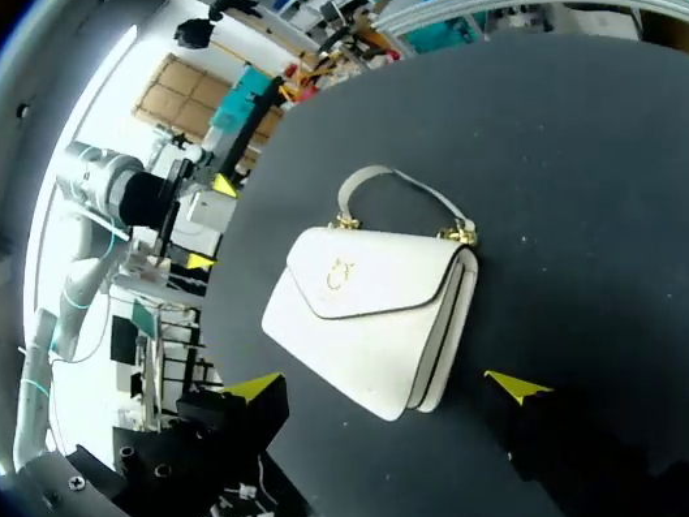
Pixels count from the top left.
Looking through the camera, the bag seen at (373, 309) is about 19.4 centimeters away.
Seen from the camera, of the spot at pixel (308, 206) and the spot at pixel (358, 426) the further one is the spot at pixel (308, 206).
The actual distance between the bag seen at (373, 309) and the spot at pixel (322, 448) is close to 19.8 centimeters.
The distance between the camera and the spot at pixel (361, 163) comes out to 36.8 centimeters.
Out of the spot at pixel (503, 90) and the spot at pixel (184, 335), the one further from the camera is the spot at pixel (184, 335).
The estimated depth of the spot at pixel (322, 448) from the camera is 26.1 centimeters.
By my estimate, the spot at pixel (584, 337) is 12.9 centimeters from the camera.
